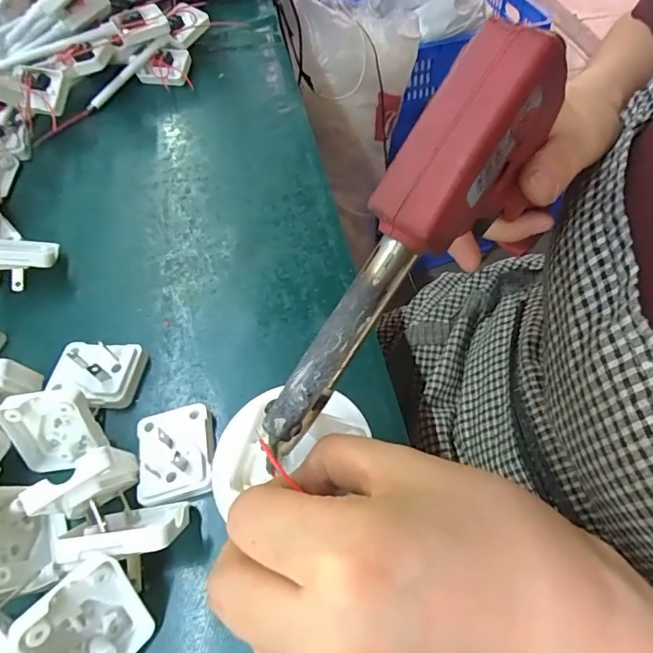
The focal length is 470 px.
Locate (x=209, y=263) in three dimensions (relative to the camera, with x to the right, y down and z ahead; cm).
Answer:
(-8.2, -4.8, 34.9)

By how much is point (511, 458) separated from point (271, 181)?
0.28 meters

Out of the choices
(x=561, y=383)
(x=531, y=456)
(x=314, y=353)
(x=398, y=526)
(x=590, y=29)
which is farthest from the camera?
(x=590, y=29)

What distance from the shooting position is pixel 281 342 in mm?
309

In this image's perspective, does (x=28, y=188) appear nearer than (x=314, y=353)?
No

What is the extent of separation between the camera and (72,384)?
0.968ft

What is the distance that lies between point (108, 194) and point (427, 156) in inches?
12.84

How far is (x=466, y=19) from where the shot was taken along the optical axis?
109.2cm

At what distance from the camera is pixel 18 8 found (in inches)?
18.70

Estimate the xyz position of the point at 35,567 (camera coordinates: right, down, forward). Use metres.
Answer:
(-0.132, 0.110, 0.248)

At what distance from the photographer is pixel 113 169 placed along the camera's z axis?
0.41 m

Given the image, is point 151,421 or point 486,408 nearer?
point 151,421

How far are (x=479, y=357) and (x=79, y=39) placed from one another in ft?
1.51

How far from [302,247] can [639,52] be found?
254mm

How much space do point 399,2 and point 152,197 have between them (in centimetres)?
125.9

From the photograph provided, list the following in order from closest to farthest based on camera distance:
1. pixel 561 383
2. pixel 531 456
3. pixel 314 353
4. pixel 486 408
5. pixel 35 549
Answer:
pixel 314 353
pixel 561 383
pixel 35 549
pixel 531 456
pixel 486 408

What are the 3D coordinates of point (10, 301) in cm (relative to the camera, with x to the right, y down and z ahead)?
(-21.0, -2.0, 34.5)

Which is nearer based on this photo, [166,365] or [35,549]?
[35,549]

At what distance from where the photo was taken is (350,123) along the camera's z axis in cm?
88.4

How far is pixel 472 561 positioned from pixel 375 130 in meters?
0.93

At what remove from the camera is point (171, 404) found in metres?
0.30

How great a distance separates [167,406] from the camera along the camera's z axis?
0.30 meters

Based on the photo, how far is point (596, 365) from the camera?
176 mm
